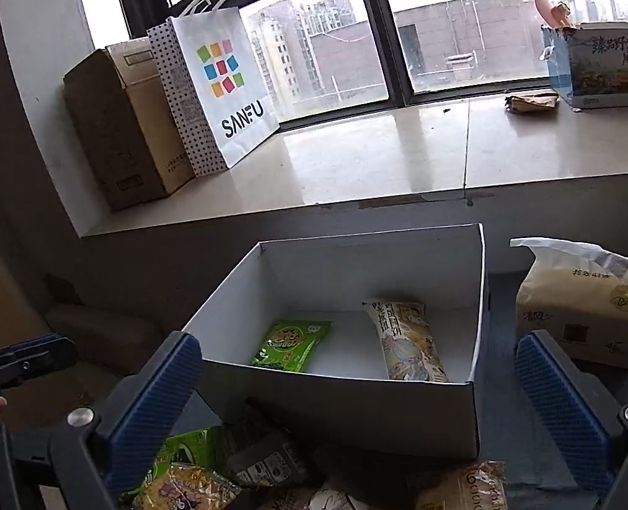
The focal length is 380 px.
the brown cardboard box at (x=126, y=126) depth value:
0.781 metres.
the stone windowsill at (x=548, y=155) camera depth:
0.438 metres.
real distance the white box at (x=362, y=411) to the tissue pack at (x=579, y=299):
0.219 metres.
